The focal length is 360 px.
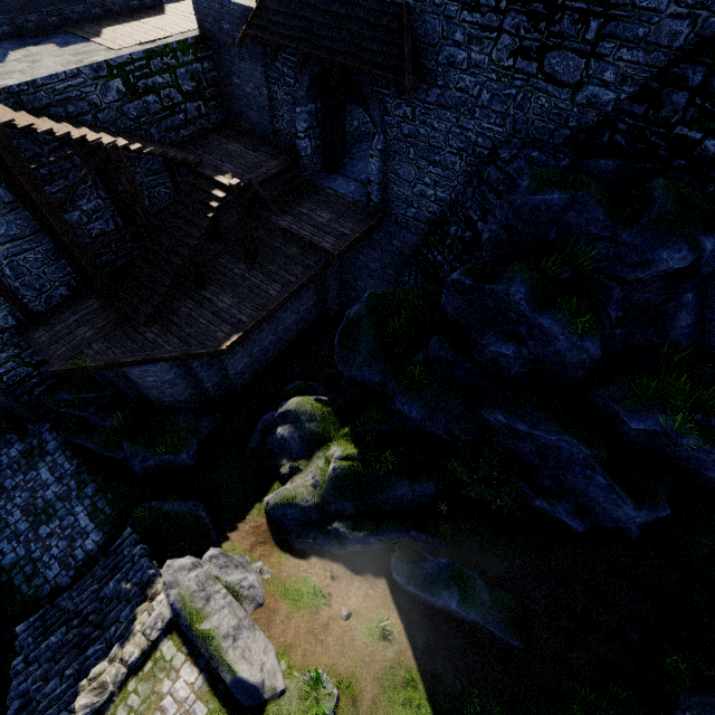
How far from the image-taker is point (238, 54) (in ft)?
40.4

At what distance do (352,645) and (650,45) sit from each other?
49.0ft

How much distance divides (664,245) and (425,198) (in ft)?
23.0

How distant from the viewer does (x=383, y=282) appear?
51.4 ft

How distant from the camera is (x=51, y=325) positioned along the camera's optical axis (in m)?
12.3

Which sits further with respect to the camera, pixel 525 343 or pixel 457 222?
pixel 457 222

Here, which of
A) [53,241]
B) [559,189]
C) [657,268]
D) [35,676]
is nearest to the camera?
[657,268]

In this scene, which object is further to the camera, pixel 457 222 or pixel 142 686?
pixel 457 222

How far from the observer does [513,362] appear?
8.71 meters

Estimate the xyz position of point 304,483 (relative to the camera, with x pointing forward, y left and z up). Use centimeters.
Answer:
(1190, 177, -418)

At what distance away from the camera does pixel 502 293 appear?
824 centimetres

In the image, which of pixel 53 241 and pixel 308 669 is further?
pixel 53 241

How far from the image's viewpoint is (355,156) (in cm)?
1538

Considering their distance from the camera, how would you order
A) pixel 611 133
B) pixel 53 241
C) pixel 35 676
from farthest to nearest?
pixel 53 241, pixel 35 676, pixel 611 133

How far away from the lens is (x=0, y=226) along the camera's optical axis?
34.4 ft

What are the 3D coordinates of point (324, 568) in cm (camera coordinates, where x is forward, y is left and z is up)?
(1134, 105, -668)

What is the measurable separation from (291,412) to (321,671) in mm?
6855

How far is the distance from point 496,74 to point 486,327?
6.08 m

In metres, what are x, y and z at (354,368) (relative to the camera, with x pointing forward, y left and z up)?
(11.64, 0.09, -0.35)

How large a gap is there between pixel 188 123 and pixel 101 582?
15.8 metres

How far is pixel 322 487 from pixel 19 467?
1179 centimetres

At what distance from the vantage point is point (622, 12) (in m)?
6.84

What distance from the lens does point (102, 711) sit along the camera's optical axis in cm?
805
